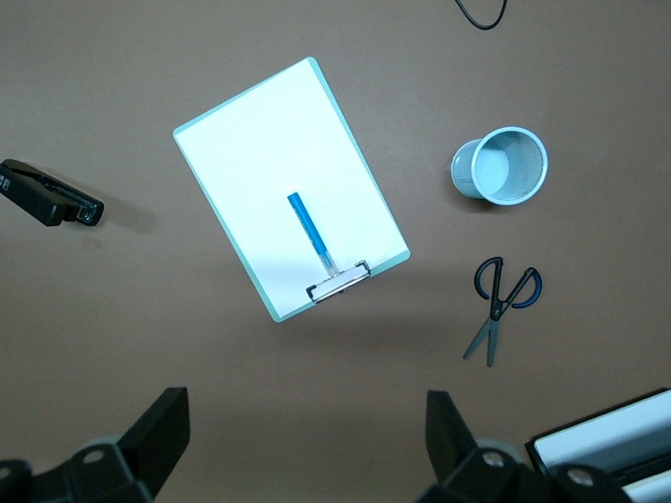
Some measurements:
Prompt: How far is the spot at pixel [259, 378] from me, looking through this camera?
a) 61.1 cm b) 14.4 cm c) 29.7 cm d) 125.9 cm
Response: a)

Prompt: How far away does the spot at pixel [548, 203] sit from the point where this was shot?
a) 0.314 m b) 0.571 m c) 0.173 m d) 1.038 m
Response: b)

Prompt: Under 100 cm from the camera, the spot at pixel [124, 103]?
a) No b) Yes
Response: b)

